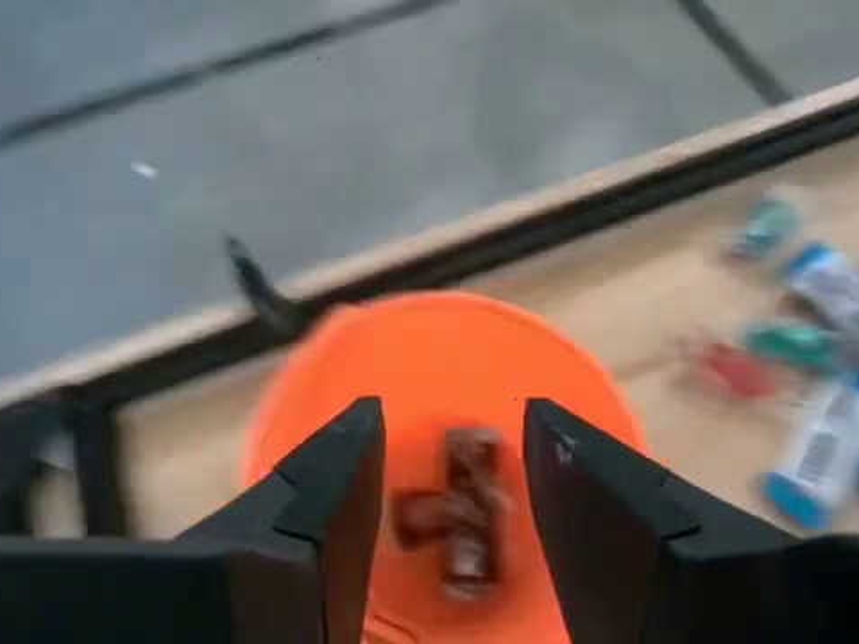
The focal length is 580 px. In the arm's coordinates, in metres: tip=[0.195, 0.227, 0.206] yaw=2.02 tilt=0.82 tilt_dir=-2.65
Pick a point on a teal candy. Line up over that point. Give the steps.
Teal candy: pixel (793, 342)
Going straight down, the gripper lands at: (448, 551)
Gap right in the image ≈ 0.199 m
Gap up in the image ≈ 0.109 m
Image right, in the arm's axes = (cos(yaw), sin(yaw)) = (cos(2.02), sin(2.02)) = (-0.434, 0.901)
Image up, in the arm's axes = (-sin(yaw), cos(yaw)) = (-0.901, -0.434)
Move = gap right × image right + gap up × image up = 0.199 × (-0.434, 0.901) + 0.109 × (-0.901, -0.434) = (-0.185, 0.132) m
Target = tip + move = (0.195, 0.227) + (-0.185, 0.132) = (0.010, 0.359) m
Length of the move = √((-0.185)² + 0.132²) = 0.227 m
Lined up to begin with (within 0.02 m)? 0.227 ≥ 0.02, so no
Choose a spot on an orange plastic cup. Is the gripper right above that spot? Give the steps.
Orange plastic cup: pixel (444, 351)
Going straight down, the gripper lands at: (448, 551)
Gap right in the image ≈ -0.001 m
Gap up in the image ≈ 0.069 m
Image right, in the arm's axes = (cos(yaw), sin(yaw)) = (cos(2.02), sin(2.02)) = (-0.434, 0.901)
Image up, in the arm's axes = (-sin(yaw), cos(yaw)) = (-0.901, -0.434)
Move = gap right × image right + gap up × image up = -0.001 × (-0.434, 0.901) + 0.069 × (-0.901, -0.434) = (-0.062, -0.031) m
Target = tip + move = (0.195, 0.227) + (-0.062, -0.031) = (0.133, 0.196) m
Length of the move = √((-0.062)² + (-0.031)²) = 0.069 m
Lined up (within 0.02 m)? 0.069 ≥ 0.02, so no
